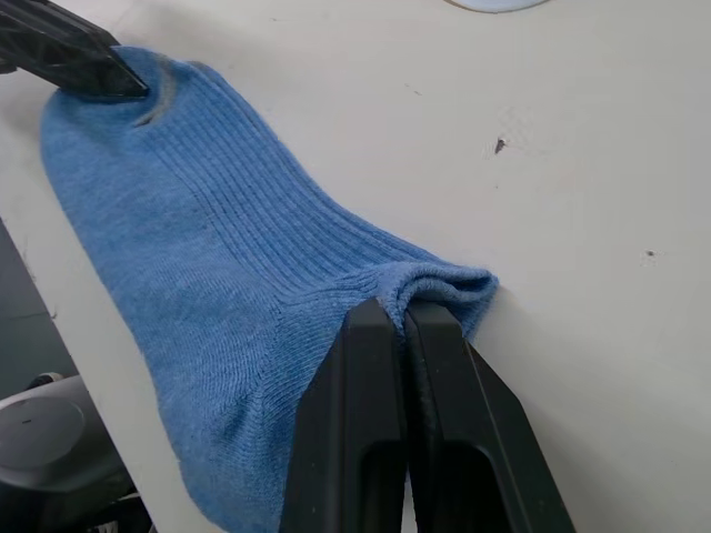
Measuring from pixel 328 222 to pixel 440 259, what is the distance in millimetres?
38

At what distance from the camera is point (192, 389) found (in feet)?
0.39

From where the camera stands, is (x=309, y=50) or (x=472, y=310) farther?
(x=309, y=50)

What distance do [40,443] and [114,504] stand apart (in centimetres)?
7.7

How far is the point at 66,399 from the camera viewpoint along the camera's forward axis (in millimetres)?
297

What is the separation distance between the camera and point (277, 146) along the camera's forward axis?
0.17 metres

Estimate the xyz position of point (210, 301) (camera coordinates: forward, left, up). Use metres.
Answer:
(0.130, 0.044, -0.011)

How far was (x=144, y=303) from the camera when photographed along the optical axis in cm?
14.3

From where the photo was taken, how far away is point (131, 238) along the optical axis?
0.525 ft

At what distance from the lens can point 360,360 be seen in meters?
0.07

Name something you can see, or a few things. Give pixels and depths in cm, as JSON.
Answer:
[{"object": "pinched cloth", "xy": [414, 291], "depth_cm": 9.5}]

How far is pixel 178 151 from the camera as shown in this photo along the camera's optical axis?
178 mm

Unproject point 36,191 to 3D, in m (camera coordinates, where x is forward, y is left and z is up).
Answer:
(0.198, 0.148, 0.034)

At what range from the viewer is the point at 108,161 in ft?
0.60

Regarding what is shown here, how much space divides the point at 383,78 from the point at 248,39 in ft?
0.27

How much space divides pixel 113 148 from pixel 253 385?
14.1cm

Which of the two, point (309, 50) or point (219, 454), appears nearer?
point (219, 454)
